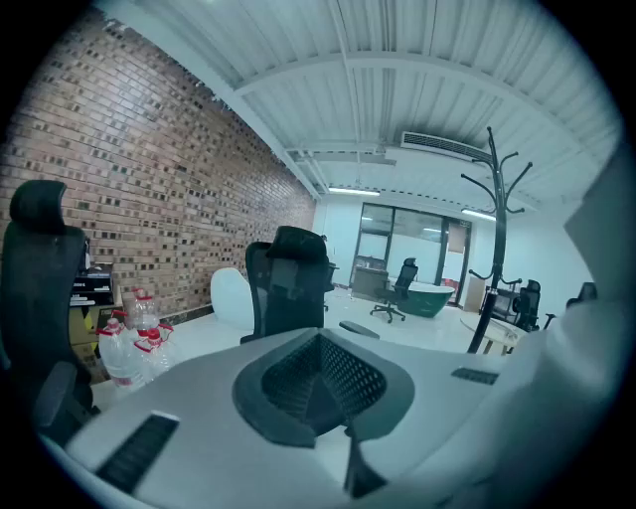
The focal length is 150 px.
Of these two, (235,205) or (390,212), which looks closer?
(235,205)

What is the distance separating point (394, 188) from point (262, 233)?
14.458ft

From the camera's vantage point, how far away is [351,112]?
203.7cm

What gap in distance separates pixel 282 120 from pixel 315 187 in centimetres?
325.7

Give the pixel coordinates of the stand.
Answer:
(497, 249)

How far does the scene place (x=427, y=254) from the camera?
507.6 cm

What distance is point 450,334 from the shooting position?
7.605 ft

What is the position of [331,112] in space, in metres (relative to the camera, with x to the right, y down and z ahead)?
(0.217, -2.428, 2.124)

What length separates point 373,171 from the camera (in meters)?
3.930

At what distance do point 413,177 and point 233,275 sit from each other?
489.7cm

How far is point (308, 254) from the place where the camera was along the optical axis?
3.289 ft

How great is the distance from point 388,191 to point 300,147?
3.570 meters

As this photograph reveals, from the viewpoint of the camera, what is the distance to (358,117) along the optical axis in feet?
6.963

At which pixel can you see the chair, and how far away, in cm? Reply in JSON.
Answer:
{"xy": [289, 282], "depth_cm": 94.1}

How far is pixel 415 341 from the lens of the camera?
2.107m

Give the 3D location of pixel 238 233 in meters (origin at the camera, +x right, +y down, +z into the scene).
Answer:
(-1.374, -0.282, 2.372)

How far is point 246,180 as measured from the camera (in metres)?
2.330
